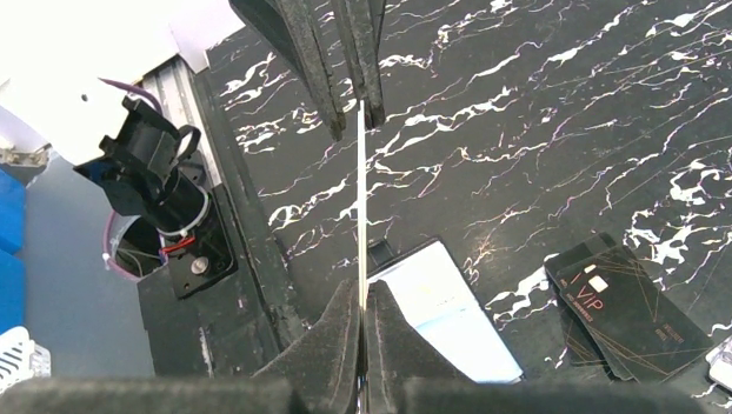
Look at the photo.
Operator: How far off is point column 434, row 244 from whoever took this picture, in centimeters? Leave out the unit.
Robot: 43.8
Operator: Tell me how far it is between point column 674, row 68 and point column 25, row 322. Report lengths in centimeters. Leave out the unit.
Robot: 72.5
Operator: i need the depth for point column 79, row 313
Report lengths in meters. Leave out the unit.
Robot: 0.555
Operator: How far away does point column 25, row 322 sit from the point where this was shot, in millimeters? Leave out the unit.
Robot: 576
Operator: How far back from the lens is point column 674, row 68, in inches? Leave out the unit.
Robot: 18.1
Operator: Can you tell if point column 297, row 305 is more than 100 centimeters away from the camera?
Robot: no
